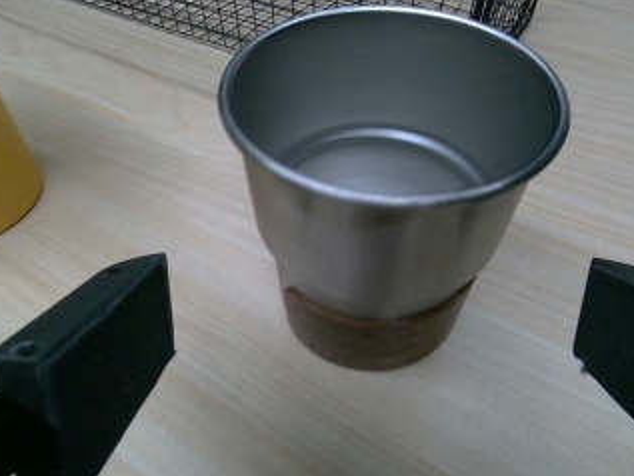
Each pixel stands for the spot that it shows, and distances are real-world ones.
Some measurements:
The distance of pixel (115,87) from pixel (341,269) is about 21.6 centimetres.
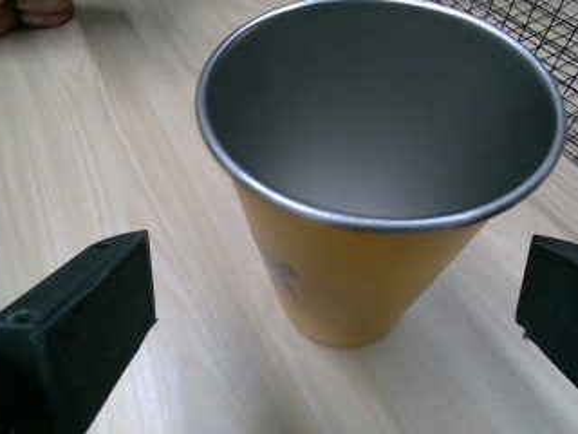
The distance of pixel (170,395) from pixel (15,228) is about 12.7 centimetres.
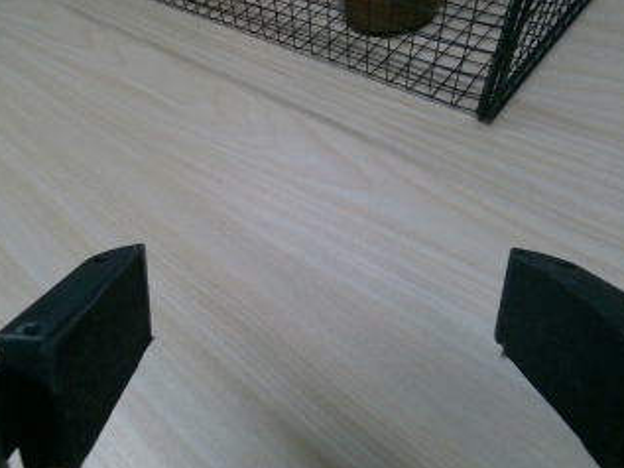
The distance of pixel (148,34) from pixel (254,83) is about 10.9 centimetres.
